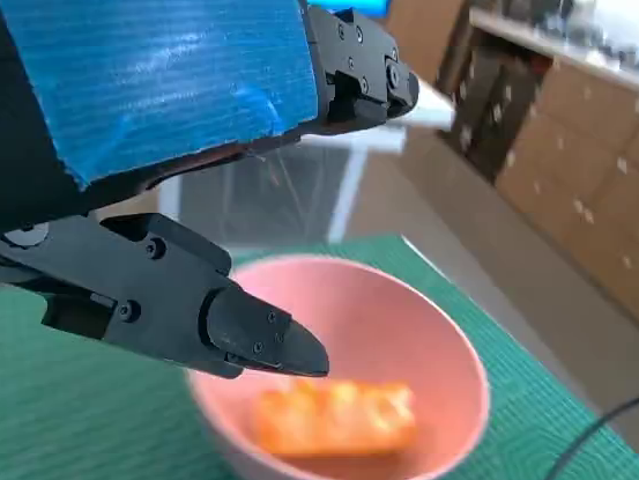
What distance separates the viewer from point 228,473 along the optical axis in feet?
1.005

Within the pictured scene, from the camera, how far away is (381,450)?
285 mm

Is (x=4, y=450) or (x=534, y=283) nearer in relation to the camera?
(x=4, y=450)

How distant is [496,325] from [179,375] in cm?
35.5

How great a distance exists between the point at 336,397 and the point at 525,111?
255.7cm

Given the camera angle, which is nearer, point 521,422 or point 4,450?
point 4,450

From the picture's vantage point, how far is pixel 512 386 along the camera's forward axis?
0.440 metres

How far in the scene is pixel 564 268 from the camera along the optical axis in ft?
7.231

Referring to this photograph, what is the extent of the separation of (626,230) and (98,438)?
223.1 cm

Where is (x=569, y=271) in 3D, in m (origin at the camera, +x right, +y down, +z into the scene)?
(1.237, 0.155, 2.201)

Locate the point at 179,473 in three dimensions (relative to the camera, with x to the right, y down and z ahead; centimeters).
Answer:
(-9.3, 15.6, 29.8)

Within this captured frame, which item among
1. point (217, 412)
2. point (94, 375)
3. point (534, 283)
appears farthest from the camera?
point (534, 283)

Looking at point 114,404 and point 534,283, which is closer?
point 114,404

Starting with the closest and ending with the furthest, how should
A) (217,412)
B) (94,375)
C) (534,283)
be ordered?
(217,412) → (94,375) → (534,283)

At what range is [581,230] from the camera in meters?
2.140

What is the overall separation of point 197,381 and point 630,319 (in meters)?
2.235

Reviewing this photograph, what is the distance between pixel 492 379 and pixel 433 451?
187mm

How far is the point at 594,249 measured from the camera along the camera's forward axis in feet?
6.849

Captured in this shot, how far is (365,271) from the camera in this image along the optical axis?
374mm

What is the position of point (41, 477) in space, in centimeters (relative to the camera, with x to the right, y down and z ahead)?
(-17.3, 14.7, 27.8)

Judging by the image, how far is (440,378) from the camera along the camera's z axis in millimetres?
328

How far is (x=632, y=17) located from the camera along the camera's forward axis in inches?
80.97

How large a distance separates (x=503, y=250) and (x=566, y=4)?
1344 mm
